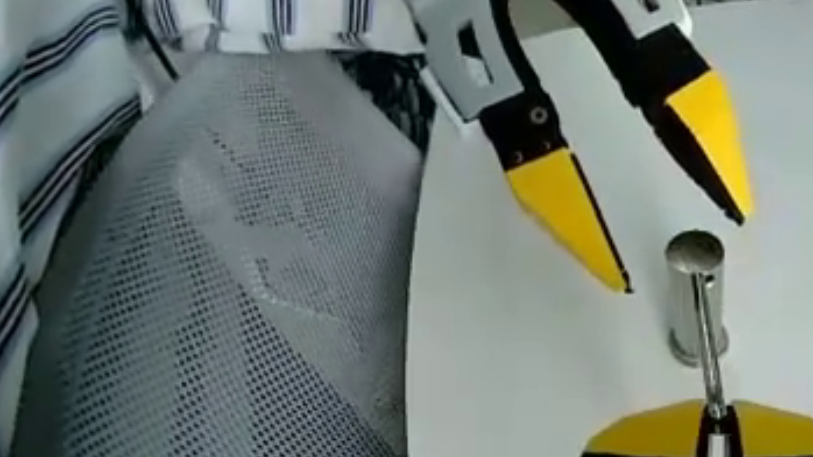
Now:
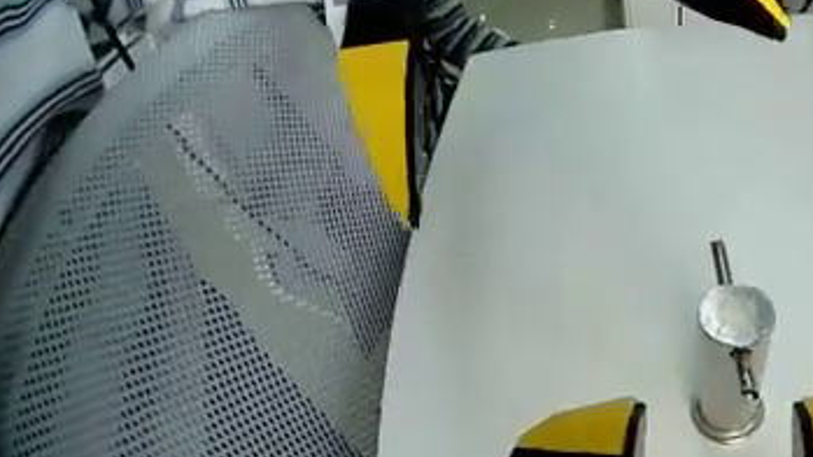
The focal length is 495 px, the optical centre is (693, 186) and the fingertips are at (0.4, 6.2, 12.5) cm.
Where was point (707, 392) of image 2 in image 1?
[679, 324]
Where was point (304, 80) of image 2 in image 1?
[324, 110]
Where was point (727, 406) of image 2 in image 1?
[693, 333]
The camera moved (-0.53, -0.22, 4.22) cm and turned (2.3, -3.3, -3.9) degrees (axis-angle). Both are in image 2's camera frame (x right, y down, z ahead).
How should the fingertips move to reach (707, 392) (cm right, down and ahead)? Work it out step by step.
Same point in image 1: (679, 324)
Lens distortion: too large to triangulate
Estimated depth ~ 14.2 cm
Right of the camera ~ 0.4 cm
Down from the camera ~ 6.3 cm
Offset = (right, down, depth) - fingertips = (0.4, 6.3, 14.2) - (0.4, 6.2, 12.5) = (0.0, 0.1, 1.7) cm
Between the fingers? no
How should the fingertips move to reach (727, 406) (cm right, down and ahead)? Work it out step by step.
Same point in image 1: (693, 333)
Lens distortion: too large to triangulate
Estimated depth ~ 14.0 cm
Right of the camera ~ 1.1 cm
Down from the camera ~ 6.7 cm
Offset = (right, down, depth) - fingertips = (1.1, 6.7, 14.0) - (0.4, 6.2, 12.5) = (0.7, 0.5, 1.5) cm
Between the fingers? maybe
